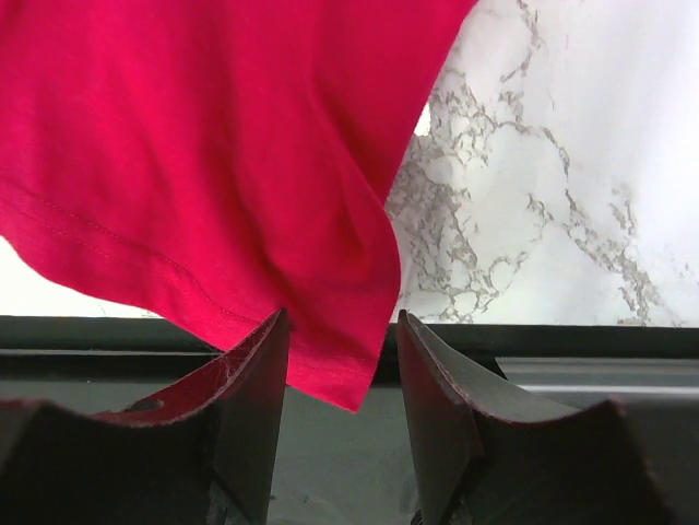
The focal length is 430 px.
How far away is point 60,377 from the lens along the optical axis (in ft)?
0.563

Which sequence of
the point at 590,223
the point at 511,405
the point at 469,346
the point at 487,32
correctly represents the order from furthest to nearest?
the point at 469,346, the point at 590,223, the point at 487,32, the point at 511,405

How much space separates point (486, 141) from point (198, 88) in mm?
90

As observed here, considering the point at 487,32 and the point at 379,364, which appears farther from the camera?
the point at 379,364

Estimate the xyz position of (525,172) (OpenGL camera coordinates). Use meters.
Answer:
(0.057, 0.029, -0.137)

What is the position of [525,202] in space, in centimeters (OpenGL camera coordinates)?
(5.9, 2.0, -14.0)

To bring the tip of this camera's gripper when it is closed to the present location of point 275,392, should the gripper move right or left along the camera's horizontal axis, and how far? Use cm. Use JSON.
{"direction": "left", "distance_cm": 1.8}

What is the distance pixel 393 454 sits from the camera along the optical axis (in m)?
0.180

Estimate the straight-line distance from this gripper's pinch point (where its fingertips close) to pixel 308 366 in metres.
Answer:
0.025

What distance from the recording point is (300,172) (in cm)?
13.7

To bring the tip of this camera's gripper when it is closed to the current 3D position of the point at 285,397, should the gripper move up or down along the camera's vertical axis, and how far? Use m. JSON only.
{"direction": "down", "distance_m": 0.033}

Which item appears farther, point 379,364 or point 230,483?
point 379,364

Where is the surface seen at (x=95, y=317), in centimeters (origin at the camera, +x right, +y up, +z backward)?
(-9.7, -2.1, -16.3)

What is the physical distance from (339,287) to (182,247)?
0.182ft

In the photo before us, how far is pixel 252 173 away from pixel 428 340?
0.076 m

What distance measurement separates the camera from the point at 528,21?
0.121 metres

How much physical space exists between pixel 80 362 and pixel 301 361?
91mm

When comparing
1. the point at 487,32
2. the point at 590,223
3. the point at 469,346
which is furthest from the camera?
the point at 469,346

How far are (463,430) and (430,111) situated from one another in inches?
3.84

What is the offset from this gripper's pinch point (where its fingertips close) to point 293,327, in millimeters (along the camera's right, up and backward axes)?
(-18, -2, -6)

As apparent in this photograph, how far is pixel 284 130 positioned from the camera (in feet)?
0.432

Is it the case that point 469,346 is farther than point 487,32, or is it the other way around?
point 469,346

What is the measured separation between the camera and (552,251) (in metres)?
0.146

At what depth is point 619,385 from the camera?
0.542 ft

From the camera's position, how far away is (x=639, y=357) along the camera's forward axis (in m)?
0.164

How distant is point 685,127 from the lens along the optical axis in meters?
0.130

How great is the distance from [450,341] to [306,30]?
11.7 cm
